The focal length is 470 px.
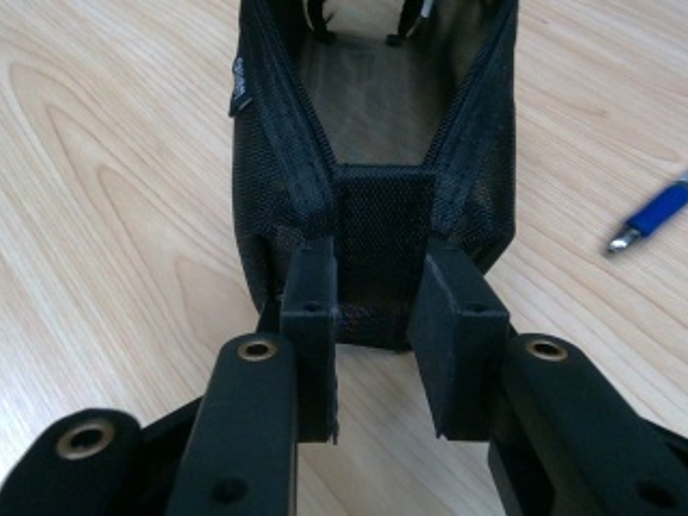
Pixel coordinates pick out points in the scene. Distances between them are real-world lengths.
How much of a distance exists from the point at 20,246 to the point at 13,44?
0.14 metres

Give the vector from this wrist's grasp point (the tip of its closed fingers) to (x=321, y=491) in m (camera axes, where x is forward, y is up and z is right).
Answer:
(0.016, -0.058, -0.011)

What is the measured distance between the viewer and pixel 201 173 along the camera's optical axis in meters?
0.19

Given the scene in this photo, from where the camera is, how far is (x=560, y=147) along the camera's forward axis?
0.23m

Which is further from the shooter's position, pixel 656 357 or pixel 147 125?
pixel 147 125

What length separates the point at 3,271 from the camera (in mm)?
156

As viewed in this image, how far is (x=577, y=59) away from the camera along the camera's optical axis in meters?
0.29

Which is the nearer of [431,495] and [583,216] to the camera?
[431,495]

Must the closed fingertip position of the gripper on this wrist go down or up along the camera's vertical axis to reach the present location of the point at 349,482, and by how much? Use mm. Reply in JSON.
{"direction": "down", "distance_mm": 57}

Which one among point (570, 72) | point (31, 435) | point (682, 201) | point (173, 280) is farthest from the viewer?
point (570, 72)

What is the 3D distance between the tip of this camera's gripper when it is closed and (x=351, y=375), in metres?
0.05

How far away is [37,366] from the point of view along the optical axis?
13.9 cm

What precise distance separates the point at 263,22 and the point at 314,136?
4.1 centimetres

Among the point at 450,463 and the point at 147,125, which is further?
the point at 147,125

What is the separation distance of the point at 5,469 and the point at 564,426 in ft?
0.46

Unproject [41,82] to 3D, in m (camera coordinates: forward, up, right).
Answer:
(0.215, 0.083, -0.144)

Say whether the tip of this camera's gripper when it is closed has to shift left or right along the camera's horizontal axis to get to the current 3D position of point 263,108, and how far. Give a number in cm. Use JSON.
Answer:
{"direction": "left", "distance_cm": 2.4}

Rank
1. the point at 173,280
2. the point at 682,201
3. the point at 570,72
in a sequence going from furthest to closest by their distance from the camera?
the point at 570,72, the point at 682,201, the point at 173,280

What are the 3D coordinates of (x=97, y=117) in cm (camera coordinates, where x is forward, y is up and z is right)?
(20.6, 6.4, -11.1)

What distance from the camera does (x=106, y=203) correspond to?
0.18 m

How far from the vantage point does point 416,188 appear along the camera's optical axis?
90mm

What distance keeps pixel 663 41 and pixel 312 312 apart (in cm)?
35.2

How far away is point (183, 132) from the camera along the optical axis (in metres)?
0.21

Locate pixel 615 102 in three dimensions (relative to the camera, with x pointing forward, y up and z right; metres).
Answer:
(0.262, 0.086, 0.150)

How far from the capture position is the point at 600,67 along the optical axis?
0.925 ft

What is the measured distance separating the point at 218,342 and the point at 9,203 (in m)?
0.10
